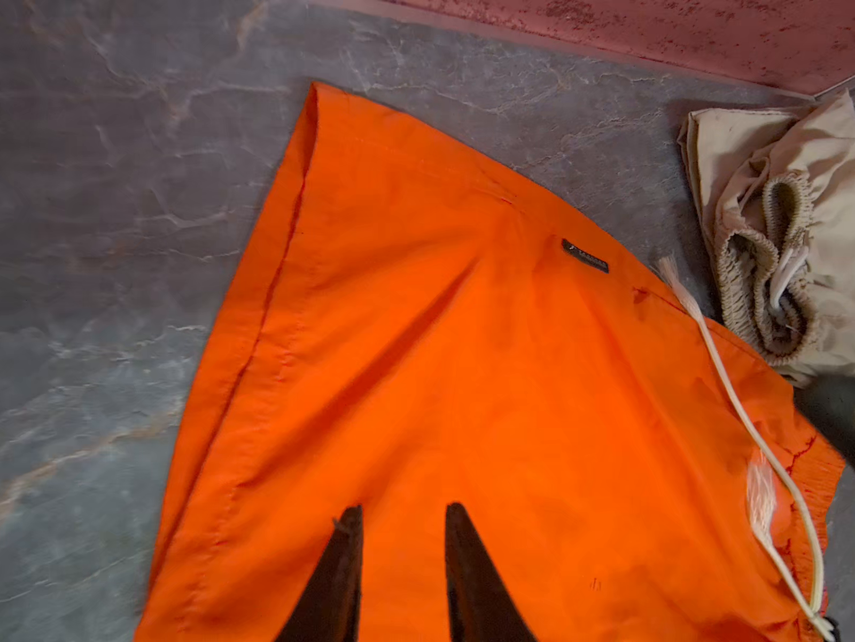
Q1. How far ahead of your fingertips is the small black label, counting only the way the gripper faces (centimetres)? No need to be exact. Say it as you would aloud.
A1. twenty-one centimetres

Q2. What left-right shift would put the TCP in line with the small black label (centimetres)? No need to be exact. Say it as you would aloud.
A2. right by thirteen centimetres

